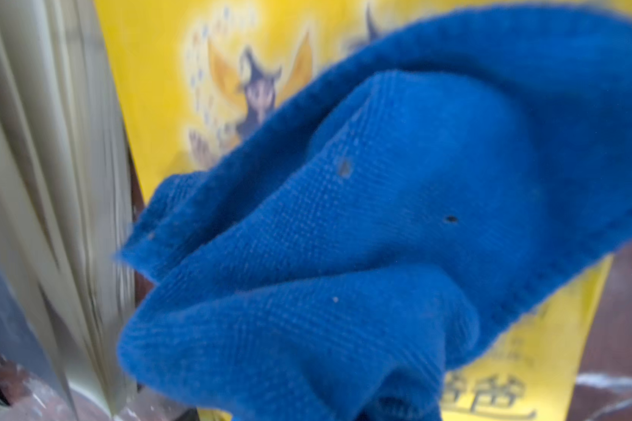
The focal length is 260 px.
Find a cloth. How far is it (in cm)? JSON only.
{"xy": [474, 157], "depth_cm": 6.1}
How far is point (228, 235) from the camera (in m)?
0.067
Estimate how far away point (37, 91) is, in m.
0.087
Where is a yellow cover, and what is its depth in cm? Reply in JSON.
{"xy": [210, 58], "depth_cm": 7.5}
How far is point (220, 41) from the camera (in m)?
0.073
